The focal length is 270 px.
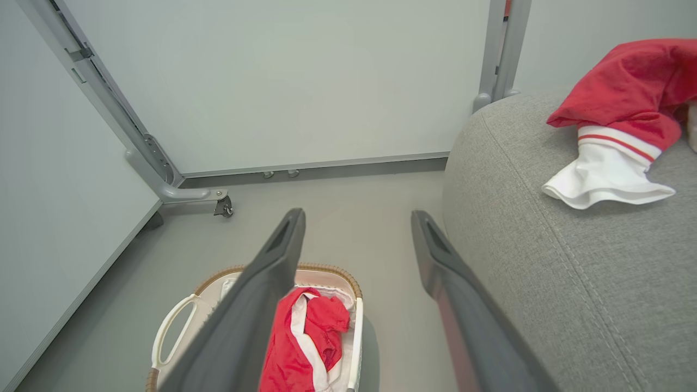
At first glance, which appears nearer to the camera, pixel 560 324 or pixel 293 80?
pixel 560 324

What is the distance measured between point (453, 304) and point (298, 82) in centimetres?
68.5

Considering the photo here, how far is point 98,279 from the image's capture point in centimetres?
61.4

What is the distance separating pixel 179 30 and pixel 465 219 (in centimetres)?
72.8

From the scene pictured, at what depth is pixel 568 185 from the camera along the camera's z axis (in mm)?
227

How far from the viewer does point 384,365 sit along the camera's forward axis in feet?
1.481

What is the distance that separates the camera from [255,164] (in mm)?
848

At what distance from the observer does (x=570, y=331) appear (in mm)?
183

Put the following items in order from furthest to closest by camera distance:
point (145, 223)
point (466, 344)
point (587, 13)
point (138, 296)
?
1. point (145, 223)
2. point (138, 296)
3. point (587, 13)
4. point (466, 344)

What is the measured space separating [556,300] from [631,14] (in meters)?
0.677

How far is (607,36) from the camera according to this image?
0.531 metres

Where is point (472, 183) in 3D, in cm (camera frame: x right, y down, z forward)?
(16.3, -1.5, 34.6)

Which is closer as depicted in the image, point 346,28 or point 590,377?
point 590,377

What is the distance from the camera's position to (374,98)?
672 mm

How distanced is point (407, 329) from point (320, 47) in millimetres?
618

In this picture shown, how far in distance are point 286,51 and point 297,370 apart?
0.635 m

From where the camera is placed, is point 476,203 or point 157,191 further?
point 157,191

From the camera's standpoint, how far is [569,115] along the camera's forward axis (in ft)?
0.800

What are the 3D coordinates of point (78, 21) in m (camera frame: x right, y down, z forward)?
(-0.644, -0.416, 0.598)

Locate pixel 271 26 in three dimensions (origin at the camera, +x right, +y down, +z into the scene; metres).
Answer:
(-0.168, -0.371, 0.584)

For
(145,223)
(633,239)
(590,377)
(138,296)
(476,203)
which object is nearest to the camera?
(590,377)

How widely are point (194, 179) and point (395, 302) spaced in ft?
2.674

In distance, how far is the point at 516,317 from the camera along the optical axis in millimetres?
230
